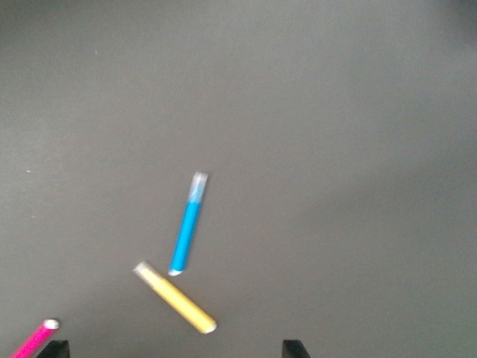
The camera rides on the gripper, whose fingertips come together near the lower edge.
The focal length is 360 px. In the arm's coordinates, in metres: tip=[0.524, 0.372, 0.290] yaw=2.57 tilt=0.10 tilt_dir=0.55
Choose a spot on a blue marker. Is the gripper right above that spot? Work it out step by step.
Blue marker: at (186, 226)
Spot straight below the gripper: (191, 225)
Gap right in the picture ≈ -0.005 m
Gap up in the picture ≈ -0.001 m
Picture right, in the arm's axes = (cos(yaw), sin(yaw)) = (cos(2.57), sin(2.57)) = (-0.841, 0.541)
Picture up, in the arm's axes = (-sin(yaw), cos(yaw)) = (-0.541, -0.841)
Move = gap right * picture right + gap up * picture up = -0.005 * (-0.841, 0.541) + (-0.001) * (-0.541, -0.841) = (0.005, -0.002) m
New position = tip + move = (0.524, 0.372) + (0.005, -0.002) = (0.529, 0.370) m
Distance to move = sqrt(0.005^2 + (-0.002)^2) = 0.005 m
Lined up (within 0.02 m)? 0.005 < 0.02, so yes
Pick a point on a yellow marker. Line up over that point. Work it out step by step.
Yellow marker: at (175, 297)
Spot straight below the gripper: (191, 225)
Gap right in the picture ≈ -0.022 m
Gap up in the picture ≈ -0.097 m
Picture right, in the arm's axes = (cos(yaw), sin(yaw)) = (cos(2.57), sin(2.57)) = (-0.841, 0.541)
Picture up, in the arm's axes = (-sin(yaw), cos(yaw)) = (-0.541, -0.841)
Move = gap right * picture right + gap up * picture up = -0.022 * (-0.841, 0.541) + (-0.097) * (-0.541, -0.841) = (0.071, 0.070) m
New position = tip + move = (0.524, 0.372) + (0.071, 0.070) = (0.595, 0.442) m
Distance to move = sqrt(0.071^2 + 0.070^2) = 0.100 m
Lined up before the move (within 0.02 m)? 0.100 >= 0.02, so no
